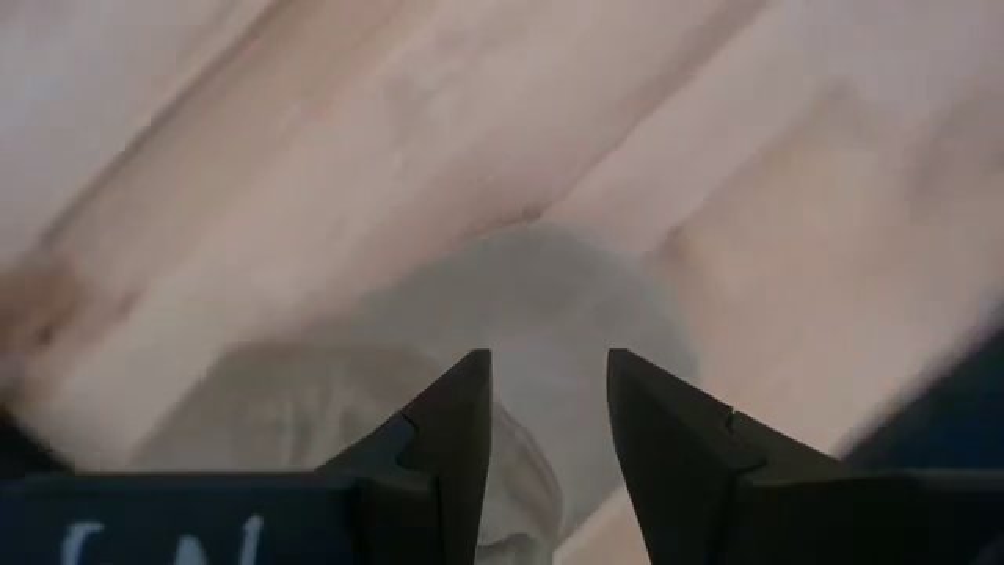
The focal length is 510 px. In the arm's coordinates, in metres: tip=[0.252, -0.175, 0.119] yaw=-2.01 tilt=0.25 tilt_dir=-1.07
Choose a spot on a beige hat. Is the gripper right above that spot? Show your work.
Beige hat: pixel (534, 298)
Going straight down, the gripper lands at: (488, 289)
Error right in the image ≈ 0.023 m
Error up in the image ≈ -0.006 m
Image right, in the arm's axes = (cos(yaw), sin(yaw)) = (cos(-2.01), sin(-2.01)) = (-0.425, -0.905)
Image up, in the arm's axes = (-sin(yaw), cos(yaw)) = (0.905, -0.425)
Move = error right × image right + error up × image up = 0.023 × (-0.425, -0.905) + (-0.006) × (0.905, -0.425) = (-0.015, -0.018) m
New position = tip + move = (0.252, -0.175) + (-0.015, -0.018) = (0.237, -0.193) m
Distance to move = √((-0.015)² + (-0.018)²) = 0.023 m
Lined up (within 0.02 m)? 0.023 ≥ 0.02, so no
